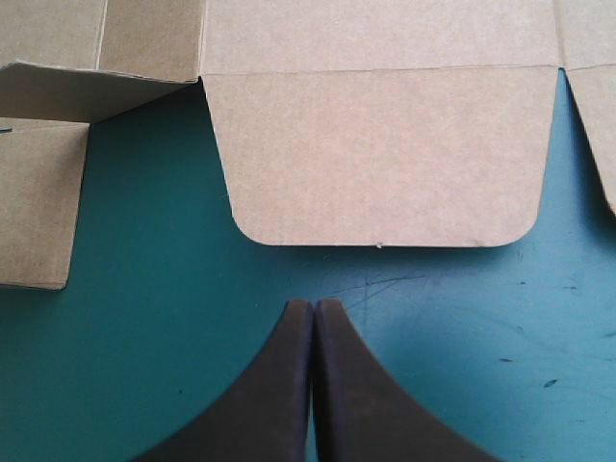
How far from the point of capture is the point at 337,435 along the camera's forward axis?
0.066 meters

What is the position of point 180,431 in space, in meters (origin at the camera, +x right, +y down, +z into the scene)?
(-0.017, 0.031, 0.066)

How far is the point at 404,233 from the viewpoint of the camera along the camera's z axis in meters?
0.190

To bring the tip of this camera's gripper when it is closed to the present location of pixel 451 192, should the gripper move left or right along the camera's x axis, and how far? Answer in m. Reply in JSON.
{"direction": "right", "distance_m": 0.058}

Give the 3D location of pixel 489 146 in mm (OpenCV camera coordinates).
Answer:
(78, -27, 206)

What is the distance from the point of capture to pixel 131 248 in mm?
271

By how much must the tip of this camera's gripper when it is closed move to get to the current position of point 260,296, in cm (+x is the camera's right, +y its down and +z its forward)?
(-2.5, 1.3, 12.2)

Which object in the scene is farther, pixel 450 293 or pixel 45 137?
pixel 45 137

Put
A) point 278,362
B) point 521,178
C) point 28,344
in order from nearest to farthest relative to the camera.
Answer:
point 278,362 → point 521,178 → point 28,344

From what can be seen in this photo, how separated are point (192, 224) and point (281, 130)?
8.2cm

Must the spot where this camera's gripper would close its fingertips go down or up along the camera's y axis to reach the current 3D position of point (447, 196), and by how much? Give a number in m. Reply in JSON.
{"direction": "up", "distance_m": 0.037}

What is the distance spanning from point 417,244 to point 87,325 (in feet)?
0.622

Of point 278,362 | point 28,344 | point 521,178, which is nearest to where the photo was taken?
point 278,362

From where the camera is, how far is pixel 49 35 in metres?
0.319

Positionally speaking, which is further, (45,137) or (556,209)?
(45,137)

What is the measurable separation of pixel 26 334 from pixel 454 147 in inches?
10.02

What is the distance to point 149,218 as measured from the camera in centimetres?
27.2

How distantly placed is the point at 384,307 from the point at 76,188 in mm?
196

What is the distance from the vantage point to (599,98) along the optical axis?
0.220m

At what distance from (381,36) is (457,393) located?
0.176 metres

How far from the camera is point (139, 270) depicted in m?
0.266

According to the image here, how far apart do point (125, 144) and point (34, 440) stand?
17.1cm

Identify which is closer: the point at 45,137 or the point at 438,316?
the point at 438,316

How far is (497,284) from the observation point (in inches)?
8.53

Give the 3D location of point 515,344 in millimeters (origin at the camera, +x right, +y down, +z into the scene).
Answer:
(91, 59, 209)

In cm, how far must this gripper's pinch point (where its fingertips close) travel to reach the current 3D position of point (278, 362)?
3.6

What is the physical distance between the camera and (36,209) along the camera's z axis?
0.955 feet
